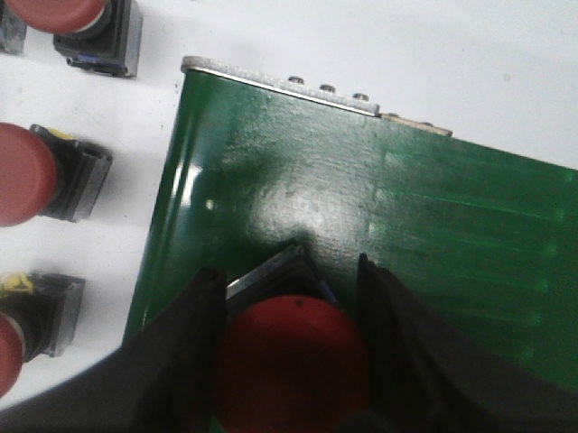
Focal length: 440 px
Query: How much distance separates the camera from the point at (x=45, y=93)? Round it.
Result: The depth is 24 cm.
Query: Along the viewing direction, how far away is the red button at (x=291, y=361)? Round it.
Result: I'd say 11 cm.
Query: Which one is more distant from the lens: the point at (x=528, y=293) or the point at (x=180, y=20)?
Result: The farther one is the point at (x=180, y=20).
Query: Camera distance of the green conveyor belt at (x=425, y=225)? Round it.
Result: Depth: 18 cm.
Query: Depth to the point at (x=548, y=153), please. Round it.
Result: Estimated at 26 cm.
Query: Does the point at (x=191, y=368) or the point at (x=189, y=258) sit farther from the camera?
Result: I think the point at (x=189, y=258).
